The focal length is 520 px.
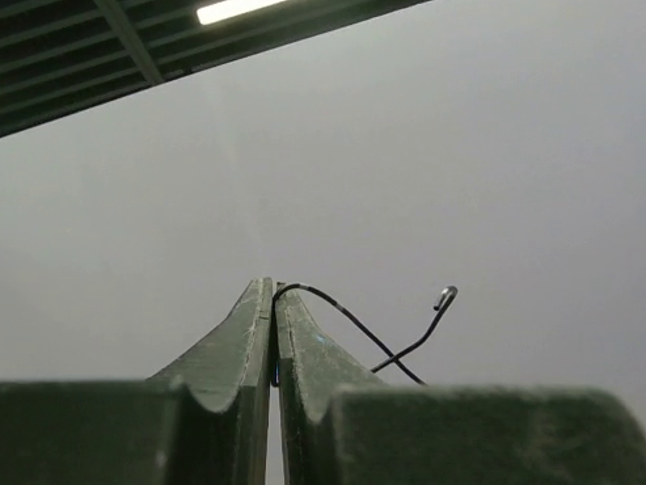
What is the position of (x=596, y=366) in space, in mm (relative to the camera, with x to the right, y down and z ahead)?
(291, 132, 573)

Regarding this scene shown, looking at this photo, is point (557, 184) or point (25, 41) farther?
point (25, 41)

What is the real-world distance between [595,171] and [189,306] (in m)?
0.489

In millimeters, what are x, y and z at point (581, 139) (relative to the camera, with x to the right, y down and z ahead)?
(298, -120, 616)

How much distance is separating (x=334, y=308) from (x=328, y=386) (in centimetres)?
50.4

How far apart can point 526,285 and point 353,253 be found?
0.192 meters

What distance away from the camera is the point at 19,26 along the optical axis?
6.401 feet

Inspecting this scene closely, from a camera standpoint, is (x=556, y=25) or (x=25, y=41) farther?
(x=25, y=41)

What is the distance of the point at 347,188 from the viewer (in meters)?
0.600

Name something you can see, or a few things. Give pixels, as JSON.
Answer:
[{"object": "thin black cable", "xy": [363, 328]}]

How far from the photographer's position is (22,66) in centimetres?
220.0

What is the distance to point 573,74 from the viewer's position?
0.631 m

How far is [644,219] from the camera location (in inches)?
23.65

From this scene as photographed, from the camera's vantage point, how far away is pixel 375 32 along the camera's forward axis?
0.639 meters

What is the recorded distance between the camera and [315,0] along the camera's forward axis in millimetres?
2479

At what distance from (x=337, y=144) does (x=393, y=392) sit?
0.589m

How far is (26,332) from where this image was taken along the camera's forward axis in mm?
568

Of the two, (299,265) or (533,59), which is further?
(533,59)
